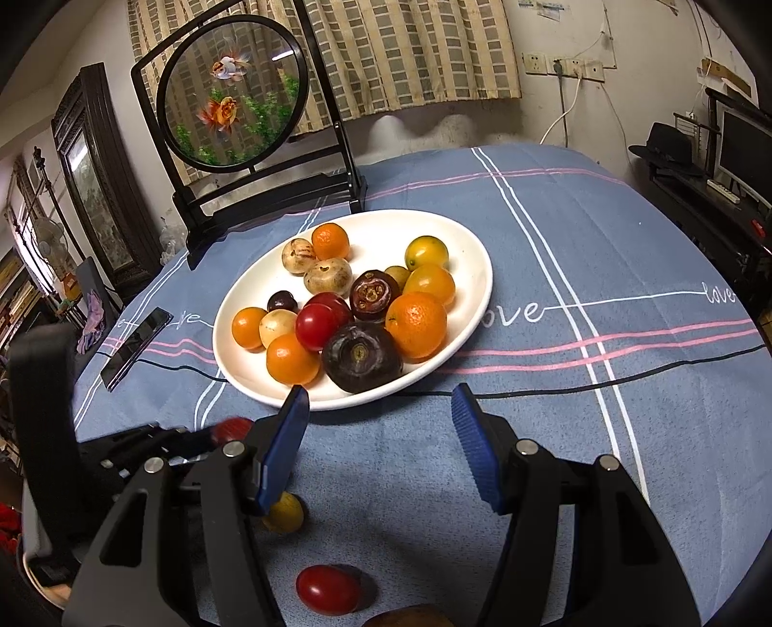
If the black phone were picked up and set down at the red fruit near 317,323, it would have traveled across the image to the right.
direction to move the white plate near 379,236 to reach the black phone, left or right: left
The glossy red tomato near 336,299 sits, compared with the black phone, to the right in the photo.
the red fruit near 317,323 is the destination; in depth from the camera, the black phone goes closer
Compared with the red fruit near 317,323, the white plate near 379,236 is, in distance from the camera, farther.
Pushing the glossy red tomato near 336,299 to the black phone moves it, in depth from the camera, farther
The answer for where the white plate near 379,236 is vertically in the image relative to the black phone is up.
